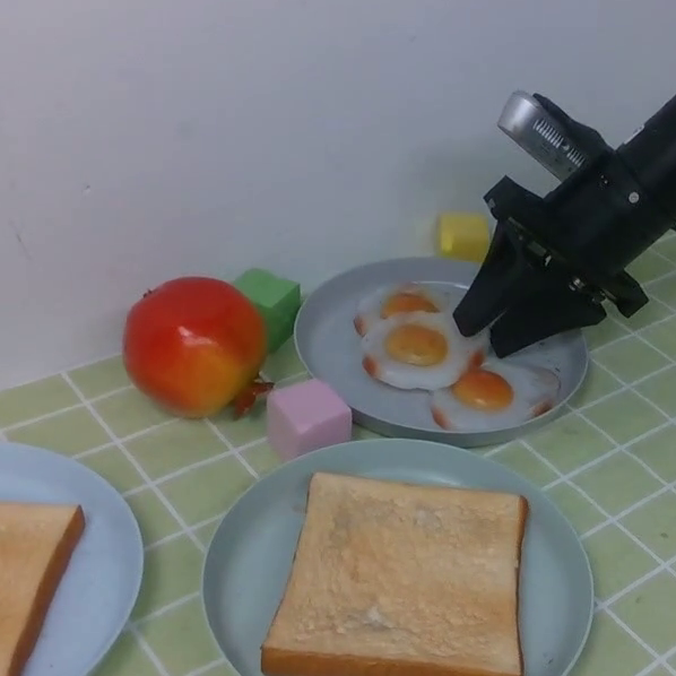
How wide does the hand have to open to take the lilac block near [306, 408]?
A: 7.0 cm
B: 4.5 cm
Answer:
B
